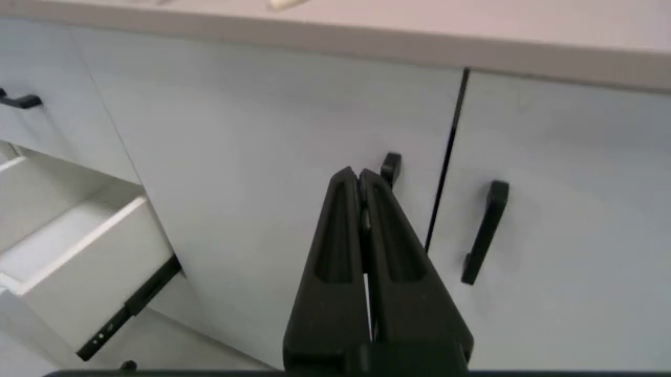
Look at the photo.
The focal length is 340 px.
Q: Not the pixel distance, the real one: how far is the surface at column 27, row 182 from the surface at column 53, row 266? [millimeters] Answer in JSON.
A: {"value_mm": 316}
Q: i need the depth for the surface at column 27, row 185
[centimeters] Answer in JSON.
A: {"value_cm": 62.7}
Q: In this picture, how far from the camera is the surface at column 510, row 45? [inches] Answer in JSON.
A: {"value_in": 7.5}
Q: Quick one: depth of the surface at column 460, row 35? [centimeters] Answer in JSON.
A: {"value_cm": 19.6}
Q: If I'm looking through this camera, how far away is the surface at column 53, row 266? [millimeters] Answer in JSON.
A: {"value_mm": 423}
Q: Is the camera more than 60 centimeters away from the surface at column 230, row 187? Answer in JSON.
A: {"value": false}
